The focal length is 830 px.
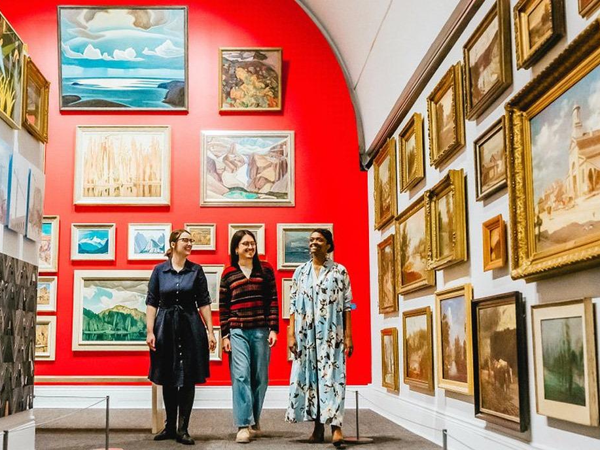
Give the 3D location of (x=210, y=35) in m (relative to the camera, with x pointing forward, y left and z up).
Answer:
(12.73, 1.38, 2.92)

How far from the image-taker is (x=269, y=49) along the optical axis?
12620 millimetres

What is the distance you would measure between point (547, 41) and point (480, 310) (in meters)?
2.36

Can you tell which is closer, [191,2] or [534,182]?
[534,182]

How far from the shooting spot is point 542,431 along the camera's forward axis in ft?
18.3

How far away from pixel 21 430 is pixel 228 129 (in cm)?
659

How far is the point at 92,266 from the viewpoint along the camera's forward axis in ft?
39.5

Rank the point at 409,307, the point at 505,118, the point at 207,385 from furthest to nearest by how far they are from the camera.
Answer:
the point at 207,385 > the point at 409,307 > the point at 505,118

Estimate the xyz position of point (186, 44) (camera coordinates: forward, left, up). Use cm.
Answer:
(1244, 171, 273)

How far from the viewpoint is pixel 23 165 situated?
7.16 metres

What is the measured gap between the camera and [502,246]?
638cm

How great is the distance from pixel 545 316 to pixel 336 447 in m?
2.88

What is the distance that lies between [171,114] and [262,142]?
1.44m

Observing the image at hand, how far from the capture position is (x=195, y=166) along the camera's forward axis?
40.7ft

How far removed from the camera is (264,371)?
8.20 metres

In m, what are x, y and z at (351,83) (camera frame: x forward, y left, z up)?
(12.67, -0.77, 2.14)

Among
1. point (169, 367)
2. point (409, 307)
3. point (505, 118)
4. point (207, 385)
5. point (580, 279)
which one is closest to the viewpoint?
point (580, 279)

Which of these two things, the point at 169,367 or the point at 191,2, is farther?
the point at 191,2

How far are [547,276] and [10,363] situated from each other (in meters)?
4.26

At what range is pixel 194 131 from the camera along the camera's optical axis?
12.5 m

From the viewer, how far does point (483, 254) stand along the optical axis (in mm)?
6890

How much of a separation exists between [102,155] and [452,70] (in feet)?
20.4
